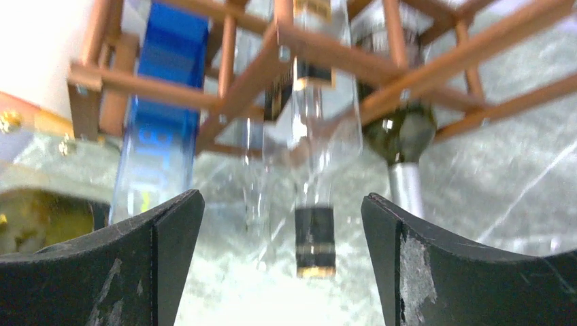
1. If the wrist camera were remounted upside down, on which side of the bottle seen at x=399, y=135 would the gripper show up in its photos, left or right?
right
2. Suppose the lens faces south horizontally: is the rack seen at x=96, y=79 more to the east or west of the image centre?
east
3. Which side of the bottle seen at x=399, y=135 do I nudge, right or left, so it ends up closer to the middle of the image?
right
